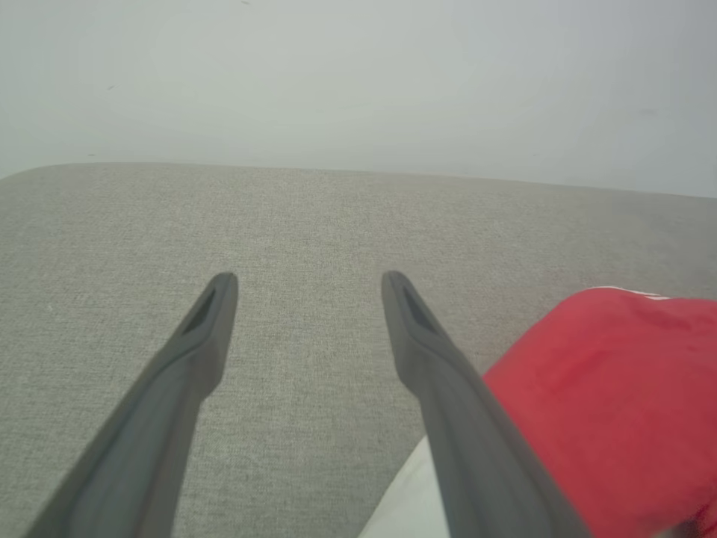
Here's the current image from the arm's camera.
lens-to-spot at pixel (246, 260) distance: 0.279 m
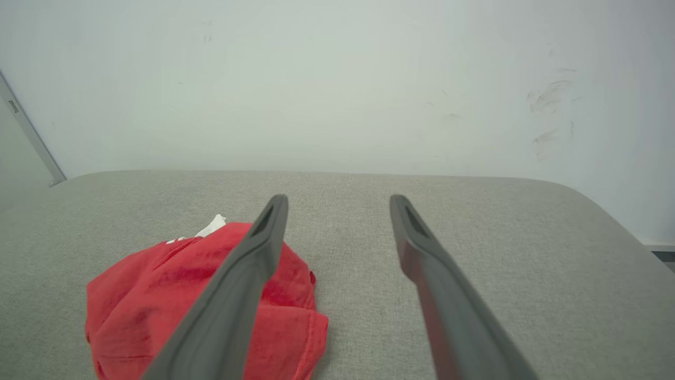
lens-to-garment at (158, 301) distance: 0.157 m
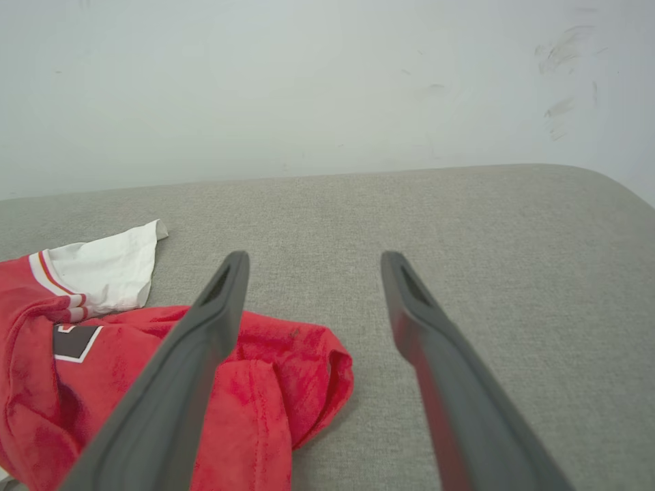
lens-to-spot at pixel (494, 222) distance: 0.343 m
